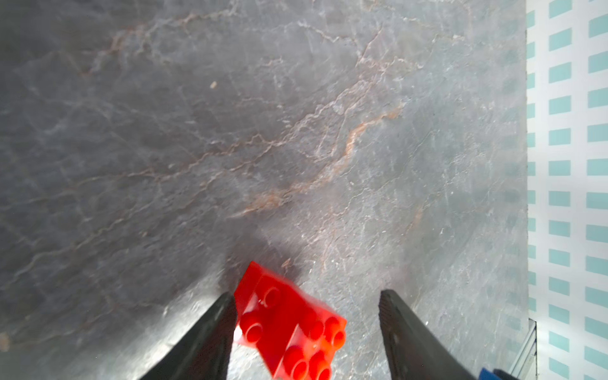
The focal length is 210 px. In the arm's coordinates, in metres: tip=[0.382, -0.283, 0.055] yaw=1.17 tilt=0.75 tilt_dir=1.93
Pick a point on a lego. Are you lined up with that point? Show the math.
Lego: at (288, 325)
Where the gripper would land if lowered vertically: (299, 300)
Error right in the image ≈ -0.005 m
Error up in the image ≈ -0.010 m
Image right, in the arm's axes = (cos(yaw), sin(yaw)) = (cos(1.17), sin(1.17)) = (0.390, 0.921)
Image up, in the arm's axes = (-sin(yaw), cos(yaw)) = (-0.921, 0.390)
Move = error right × image right + error up × image up = -0.005 × (0.390, 0.921) + (-0.010) × (-0.921, 0.390) = (0.007, -0.009) m
New position = tip + move = (0.382, -0.283) + (0.007, -0.009) = (0.389, -0.292) m
Length of the move = √(0.007² + (-0.009)²) = 0.011 m
Lined up (within 0.02 m)? 0.011 < 0.02, so yes
